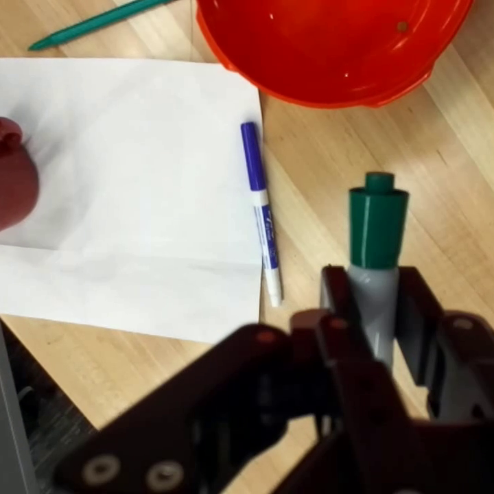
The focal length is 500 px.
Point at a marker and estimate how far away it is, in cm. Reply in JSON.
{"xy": [247, 129], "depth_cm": 33.7}
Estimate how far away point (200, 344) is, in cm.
40.9
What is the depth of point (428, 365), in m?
0.14
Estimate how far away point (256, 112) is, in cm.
34.2
